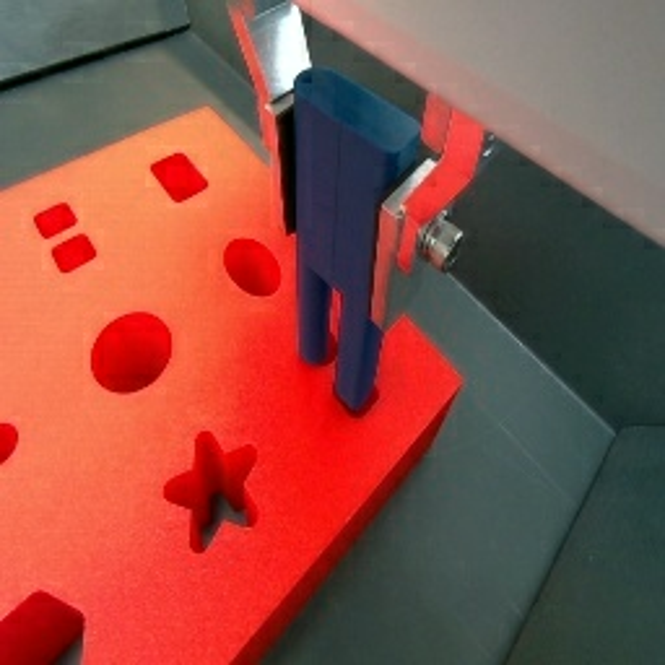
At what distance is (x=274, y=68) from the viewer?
123 millimetres

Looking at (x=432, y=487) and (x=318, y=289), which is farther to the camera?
(x=432, y=487)

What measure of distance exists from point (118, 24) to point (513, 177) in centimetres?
39.6

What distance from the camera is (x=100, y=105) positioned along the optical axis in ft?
1.20

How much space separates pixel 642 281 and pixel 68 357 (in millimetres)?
296

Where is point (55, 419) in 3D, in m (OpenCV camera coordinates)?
(-0.112, 0.027, 0.167)

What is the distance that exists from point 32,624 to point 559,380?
29.5 centimetres

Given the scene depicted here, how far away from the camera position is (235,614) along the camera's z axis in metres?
0.14

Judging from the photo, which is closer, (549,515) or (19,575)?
(19,575)

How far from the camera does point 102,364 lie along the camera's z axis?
0.632 feet

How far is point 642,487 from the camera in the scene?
211mm

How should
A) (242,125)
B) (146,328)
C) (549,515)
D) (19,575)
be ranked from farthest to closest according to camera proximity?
(242,125)
(549,515)
(146,328)
(19,575)

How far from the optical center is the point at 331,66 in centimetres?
33.7

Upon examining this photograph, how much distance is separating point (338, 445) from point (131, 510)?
0.277ft

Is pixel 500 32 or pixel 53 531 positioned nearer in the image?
pixel 500 32

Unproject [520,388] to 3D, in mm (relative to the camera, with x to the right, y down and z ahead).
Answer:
(128, 27, 263)

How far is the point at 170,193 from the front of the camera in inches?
10.51

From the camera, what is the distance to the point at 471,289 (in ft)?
0.97

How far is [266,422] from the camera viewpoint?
17.7 centimetres

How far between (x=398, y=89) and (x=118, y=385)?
24.3cm

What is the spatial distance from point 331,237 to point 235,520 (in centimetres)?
12.0

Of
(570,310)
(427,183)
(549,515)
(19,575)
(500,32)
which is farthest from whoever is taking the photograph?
(570,310)

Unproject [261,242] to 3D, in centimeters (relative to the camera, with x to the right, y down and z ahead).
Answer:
(-3.6, -3.8, 23.0)
